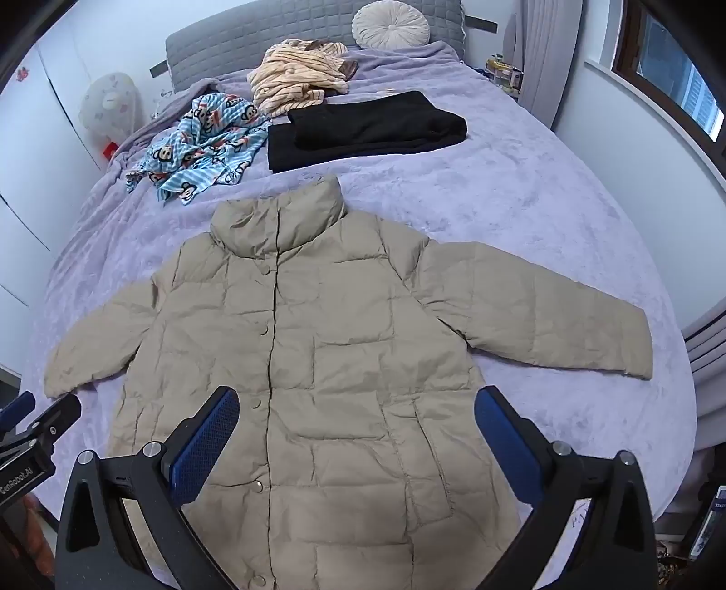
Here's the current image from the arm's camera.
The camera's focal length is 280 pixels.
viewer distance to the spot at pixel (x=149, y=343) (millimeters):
349
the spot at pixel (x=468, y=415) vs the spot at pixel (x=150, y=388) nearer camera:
spot at pixel (x=468, y=415)
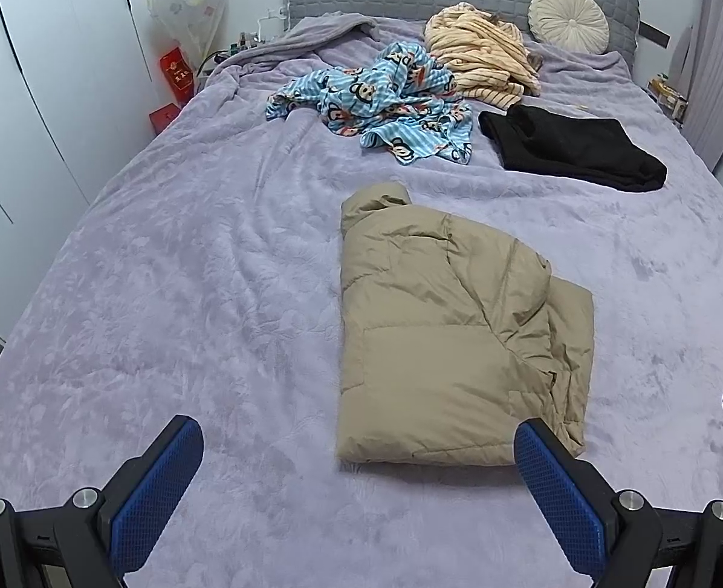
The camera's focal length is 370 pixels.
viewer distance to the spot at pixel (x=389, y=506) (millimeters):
345
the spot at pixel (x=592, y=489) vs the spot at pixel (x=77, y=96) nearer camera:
spot at pixel (x=592, y=489)
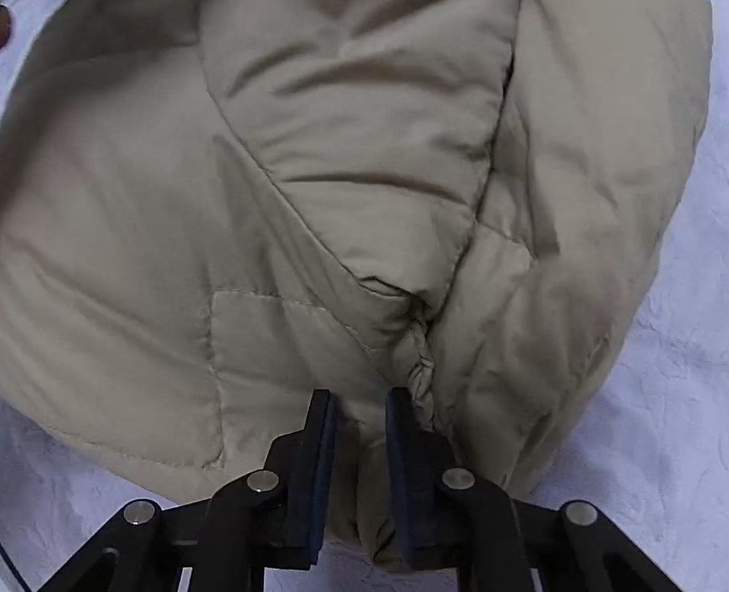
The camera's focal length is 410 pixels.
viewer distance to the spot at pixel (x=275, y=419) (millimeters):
117
